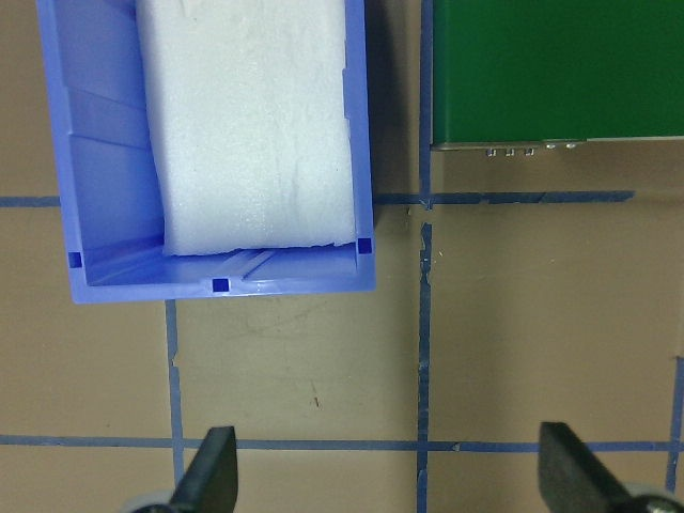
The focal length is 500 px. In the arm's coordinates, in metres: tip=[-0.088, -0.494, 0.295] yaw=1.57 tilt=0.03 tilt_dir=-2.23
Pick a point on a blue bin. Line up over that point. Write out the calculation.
Blue bin: at (112, 214)
Going straight down, the gripper lands at: (369, 290)
Offset right in the image ≈ -0.185 m
Offset up in the image ≈ 0.075 m
Image right, in the arm's axes = (cos(yaw), sin(yaw)) = (cos(1.57), sin(1.57)) = (0.001, 1.000)
Image up, in the arm's axes = (-sin(yaw), cos(yaw)) = (-1.000, 0.001)
Move = offset right × image right + offset up × image up = -0.185 × (0.001, 1.000) + 0.075 × (-1.000, 0.001) = (-0.075, -0.185) m
New position = tip + move = (-0.088, -0.494) + (-0.075, -0.185) = (-0.163, -0.679) m
Distance to move = √((-0.075)² + (-0.185)²) = 0.200 m
Lined up before moving (within 0.02 m)? 0.200 ≥ 0.02, so no
